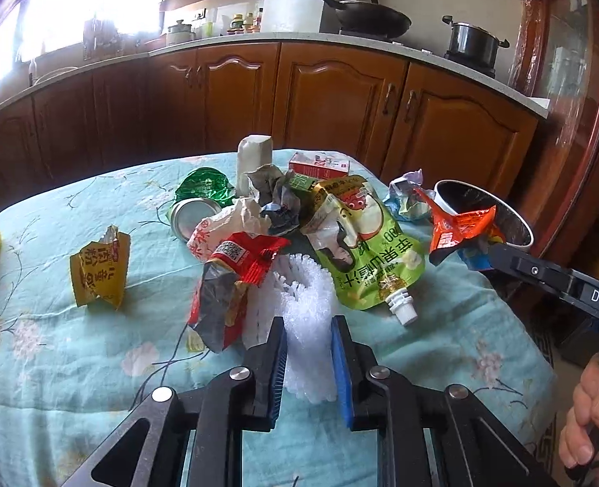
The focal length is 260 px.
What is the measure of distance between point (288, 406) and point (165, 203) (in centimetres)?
27.7

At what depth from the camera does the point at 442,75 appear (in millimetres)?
576

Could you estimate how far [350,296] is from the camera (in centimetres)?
21.1

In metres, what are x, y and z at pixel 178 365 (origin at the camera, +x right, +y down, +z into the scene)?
(-0.083, 0.081, 0.148)

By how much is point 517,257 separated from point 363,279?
0.13 meters

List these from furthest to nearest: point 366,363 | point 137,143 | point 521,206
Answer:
point 137,143 > point 521,206 > point 366,363

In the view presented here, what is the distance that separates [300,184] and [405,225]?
137mm

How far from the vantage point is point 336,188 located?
0.808ft

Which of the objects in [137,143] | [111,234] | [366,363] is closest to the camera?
[366,363]

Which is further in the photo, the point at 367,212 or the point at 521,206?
the point at 521,206

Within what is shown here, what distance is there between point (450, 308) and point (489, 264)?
7.6 cm

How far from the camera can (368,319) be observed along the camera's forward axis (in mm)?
197

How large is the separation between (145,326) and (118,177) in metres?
0.31

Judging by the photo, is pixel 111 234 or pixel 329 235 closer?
pixel 111 234

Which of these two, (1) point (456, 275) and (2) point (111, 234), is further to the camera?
(1) point (456, 275)

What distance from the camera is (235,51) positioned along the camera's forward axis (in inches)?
32.41

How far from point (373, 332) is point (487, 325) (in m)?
0.13

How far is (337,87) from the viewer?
0.76 m

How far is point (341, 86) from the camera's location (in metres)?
0.75

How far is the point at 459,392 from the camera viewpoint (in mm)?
60

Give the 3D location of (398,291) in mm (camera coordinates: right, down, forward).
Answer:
(80, 38, 198)

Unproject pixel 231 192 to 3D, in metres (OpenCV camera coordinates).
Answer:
(-0.074, -0.056, 0.274)

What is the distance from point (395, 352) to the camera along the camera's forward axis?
0.17 metres
